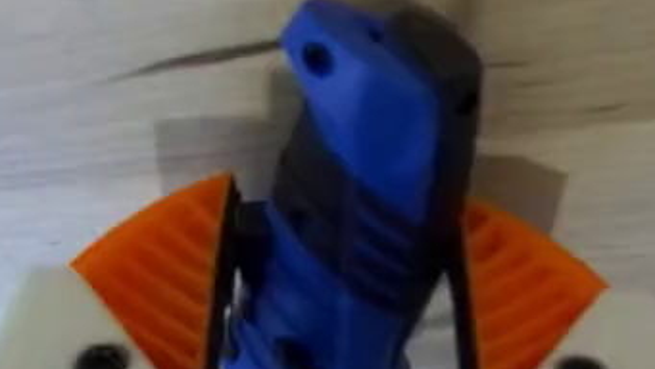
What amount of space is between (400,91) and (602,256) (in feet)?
0.32

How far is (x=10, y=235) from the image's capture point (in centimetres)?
21.7

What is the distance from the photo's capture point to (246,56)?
175 millimetres

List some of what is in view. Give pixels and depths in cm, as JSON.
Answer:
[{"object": "screwdriver", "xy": [352, 245], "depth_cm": 16.5}]

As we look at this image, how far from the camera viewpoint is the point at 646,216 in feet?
0.63

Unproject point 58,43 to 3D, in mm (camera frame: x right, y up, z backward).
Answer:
(-68, 36, -178)

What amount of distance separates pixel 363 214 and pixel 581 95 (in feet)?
0.21

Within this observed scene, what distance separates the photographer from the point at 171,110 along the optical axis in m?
0.19

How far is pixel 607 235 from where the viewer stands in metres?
0.20

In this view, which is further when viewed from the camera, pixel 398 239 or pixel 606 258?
pixel 606 258

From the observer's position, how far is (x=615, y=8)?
162mm

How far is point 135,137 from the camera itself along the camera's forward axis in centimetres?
19.2

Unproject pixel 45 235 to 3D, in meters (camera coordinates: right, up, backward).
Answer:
(-0.086, -0.016, -0.216)

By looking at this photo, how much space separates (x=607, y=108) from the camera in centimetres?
17.6

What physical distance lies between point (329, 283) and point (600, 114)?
80 millimetres

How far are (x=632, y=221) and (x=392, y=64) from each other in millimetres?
92

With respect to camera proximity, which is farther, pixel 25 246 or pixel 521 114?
pixel 25 246

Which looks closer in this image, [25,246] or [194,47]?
[194,47]
